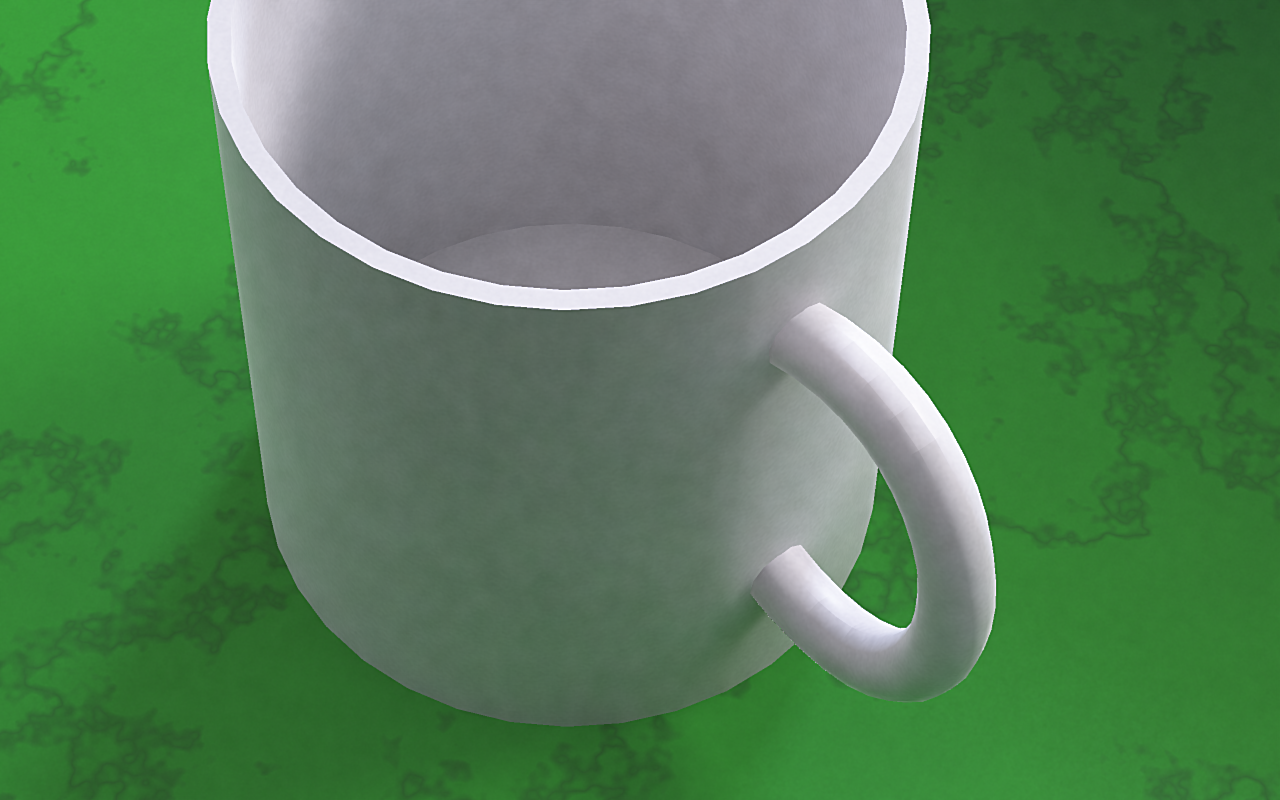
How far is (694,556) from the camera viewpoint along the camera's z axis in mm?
445

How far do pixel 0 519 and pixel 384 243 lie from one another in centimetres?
7.1

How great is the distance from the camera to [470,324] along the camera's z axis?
0.401 m

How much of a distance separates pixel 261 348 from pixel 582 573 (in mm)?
52

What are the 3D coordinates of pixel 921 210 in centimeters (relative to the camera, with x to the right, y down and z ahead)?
(4.5, -3.0, 53.2)

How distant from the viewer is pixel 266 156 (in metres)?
0.409

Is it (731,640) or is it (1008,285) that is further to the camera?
(1008,285)

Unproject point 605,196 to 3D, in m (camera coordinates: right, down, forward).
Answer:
(-0.005, -0.032, 0.518)

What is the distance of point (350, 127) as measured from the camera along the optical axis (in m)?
0.482

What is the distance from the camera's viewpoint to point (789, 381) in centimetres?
42.4

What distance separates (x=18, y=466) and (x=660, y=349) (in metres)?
0.136

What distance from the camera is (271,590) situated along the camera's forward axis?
0.488m

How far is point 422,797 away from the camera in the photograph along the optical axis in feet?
1.536

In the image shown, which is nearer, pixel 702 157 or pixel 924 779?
pixel 924 779

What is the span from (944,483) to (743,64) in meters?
0.098

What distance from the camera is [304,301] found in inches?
16.44

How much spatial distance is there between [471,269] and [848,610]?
97 mm

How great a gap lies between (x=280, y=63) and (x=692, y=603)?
9.2 cm

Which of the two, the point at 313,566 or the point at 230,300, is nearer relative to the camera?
the point at 313,566

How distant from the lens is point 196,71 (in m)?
0.546

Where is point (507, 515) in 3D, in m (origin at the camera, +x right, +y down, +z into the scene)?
(-0.017, 0.015, 0.432)
